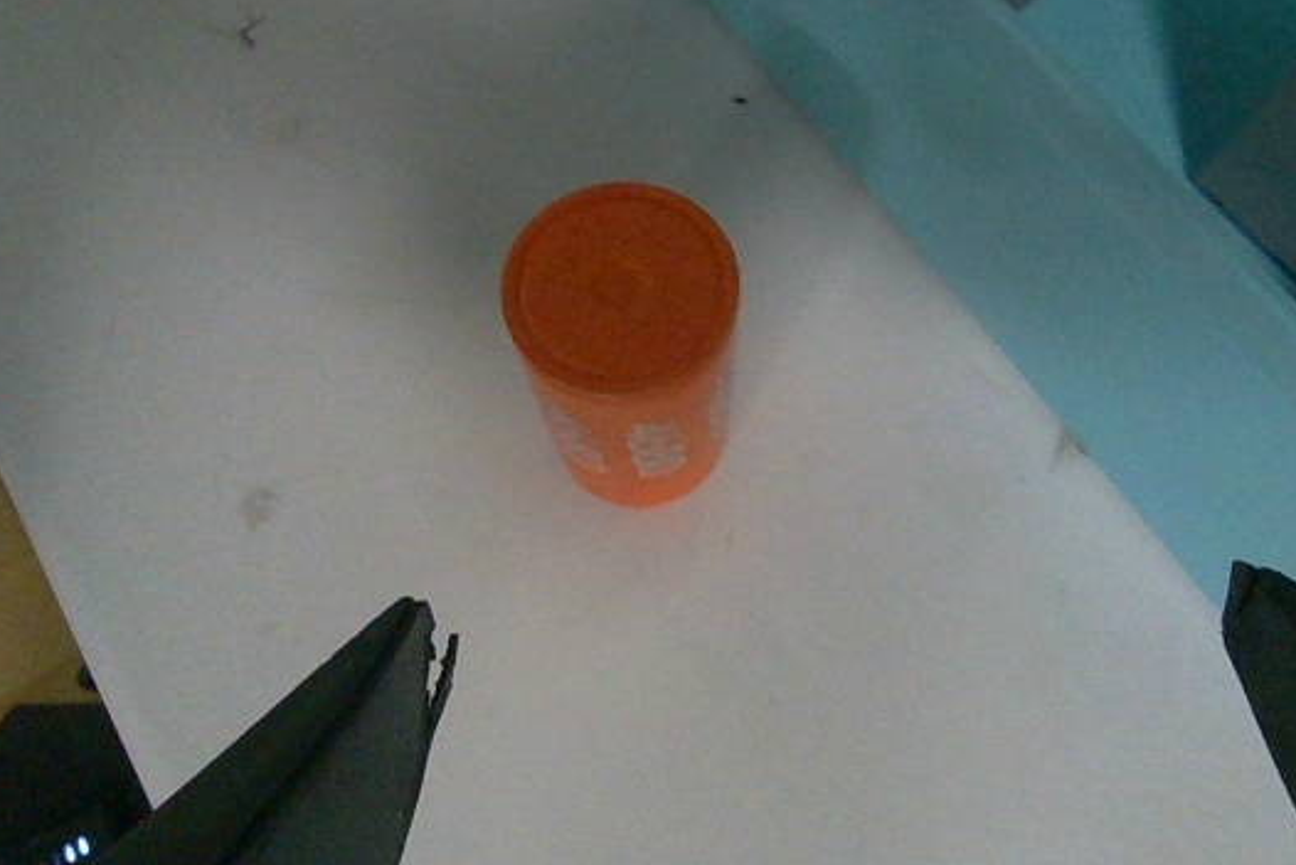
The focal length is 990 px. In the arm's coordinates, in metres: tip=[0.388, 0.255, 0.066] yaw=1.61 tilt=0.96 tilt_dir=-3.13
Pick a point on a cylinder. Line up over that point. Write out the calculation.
Cylinder: pixel (624, 346)
Spot straight below the gripper: (717, 742)
Error right in the image ≈ -0.023 m
Error up in the image ≈ 0.061 m
Image right, in the arm's axes = (cos(yaw), sin(yaw)) = (cos(1.61), sin(1.61)) = (-0.039, 0.999)
Image up, in the arm's axes = (-sin(yaw), cos(yaw)) = (-0.999, -0.039)
Move = error right × image right + error up × image up = -0.023 × (-0.039, 0.999) + 0.061 × (-0.999, -0.039) = (-0.060, -0.025) m
New position = tip + move = (0.388, 0.255) + (-0.060, -0.025) = (0.328, 0.230) m
Length of the move = √((-0.060)² + (-0.025)²) = 0.065 m
Already lined up (within 0.02 m)? 0.065 ≥ 0.02, so no
